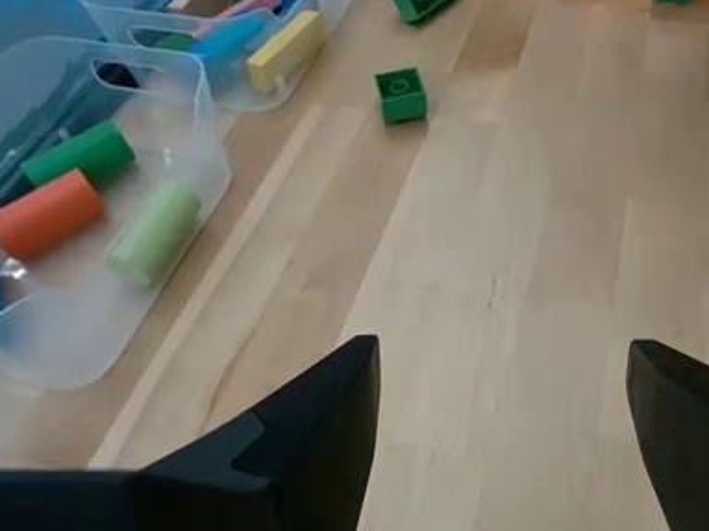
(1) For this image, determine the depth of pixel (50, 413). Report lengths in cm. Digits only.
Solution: 33.3
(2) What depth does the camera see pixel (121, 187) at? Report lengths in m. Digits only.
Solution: 0.431
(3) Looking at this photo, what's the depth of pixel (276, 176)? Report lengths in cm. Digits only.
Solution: 41.6
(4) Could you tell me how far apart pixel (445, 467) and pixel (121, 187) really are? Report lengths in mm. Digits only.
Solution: 291
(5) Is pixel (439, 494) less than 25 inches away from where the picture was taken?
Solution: Yes
